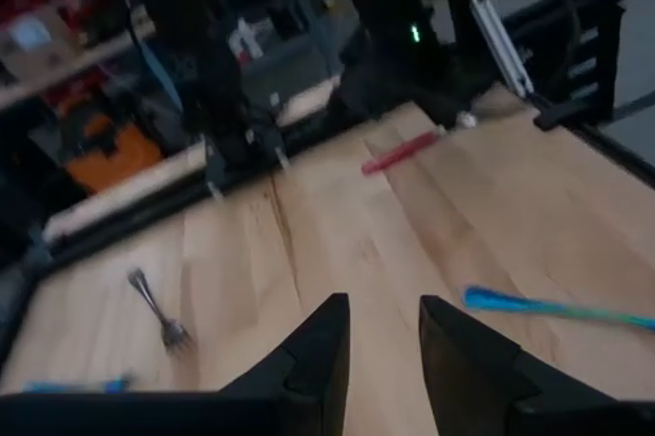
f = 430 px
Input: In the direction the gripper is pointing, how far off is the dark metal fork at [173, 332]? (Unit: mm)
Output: 301
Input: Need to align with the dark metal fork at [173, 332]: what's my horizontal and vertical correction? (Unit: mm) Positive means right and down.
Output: [-206, 192]
